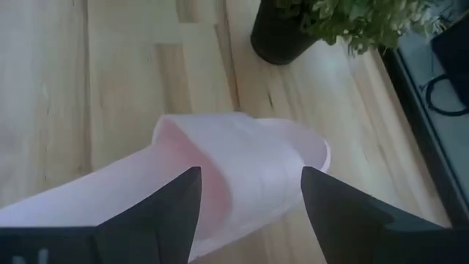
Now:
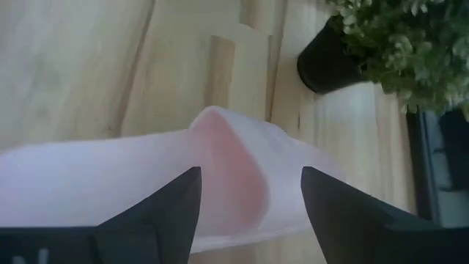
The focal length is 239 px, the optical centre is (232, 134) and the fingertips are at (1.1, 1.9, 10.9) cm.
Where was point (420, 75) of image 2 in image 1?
[353, 14]
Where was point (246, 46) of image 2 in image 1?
[194, 43]
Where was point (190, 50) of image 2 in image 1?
[137, 66]
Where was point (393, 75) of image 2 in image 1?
[332, 23]
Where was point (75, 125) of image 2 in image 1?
[45, 175]
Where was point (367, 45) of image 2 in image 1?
[294, 2]
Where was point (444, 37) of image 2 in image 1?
out of view
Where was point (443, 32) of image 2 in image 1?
out of view
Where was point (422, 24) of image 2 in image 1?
out of view
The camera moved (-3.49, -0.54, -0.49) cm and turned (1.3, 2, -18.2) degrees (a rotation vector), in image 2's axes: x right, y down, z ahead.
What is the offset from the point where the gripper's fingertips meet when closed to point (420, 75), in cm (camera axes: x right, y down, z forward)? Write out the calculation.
Same point in image 1: (353, 14)
Lens distortion: small
With the camera's turn undone = (353, 14) rotated by (-1.3, -2, 18.2) degrees = (371, 64)
Shift in x = 371 - 420 = -49 px
Pixels from centre = 371 - 232 = 139 px
Depth = (focal length · move right - pixels from centre · move ahead) / shift = (239 · (-3.49) - 139 · (-0.49)) / (-49) = (-834.11 - (-68.11)) / (-49) = -766 / (-49) = 15.6 cm
Right of the camera = (x - centre x) · depth / focal length = (420 - 232) · 15.6 / 239 = 12.3 cm
Down from the camera = (y - centre y) · depth / focal length = (75 - 134) · 15.6 / 239 = -3.9 cm
Offset = (right, down, depth) - fingertips = (12.3, -3.9, 15.6) - (1.1, 1.9, 10.9) = (11.2, -5.8, 4.7) cm
Would the fingertips close on that exact spot? no
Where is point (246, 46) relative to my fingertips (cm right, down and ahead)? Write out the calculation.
Same point in image 1: (194, 43)
Lens distortion: small
With the camera's turn undone = (194, 43) rotated by (-1.3, -2, 18.2) degrees = (215, 40)
Shift in x = 215 - 246 = -31 px
Pixels from centre = 215 - 232 = -17 px
Depth = (focal length · move right - pixels from centre · move ahead) / shift = (239 · (-3.49) - (-17) · (-0.49)) / (-31) = (-834.11 - 8.33) / (-31) = -842.44 / (-31) = 27.2 cm
Right of the camera = (x - centre x) · depth / focal length = (246 - 232) · 27.2 / 239 = 1.6 cm
Down from the camera = (y - centre y) · depth / focal length = (46 - 134) · 27.2 / 239 = -10.0 cm
Offset = (right, down, depth) - fingertips = (1.6, -10.0, 27.2) - (1.1, 1.9, 10.9) = (0.5, -11.9, 16.3) cm
Would the fingertips close on that exact spot? no
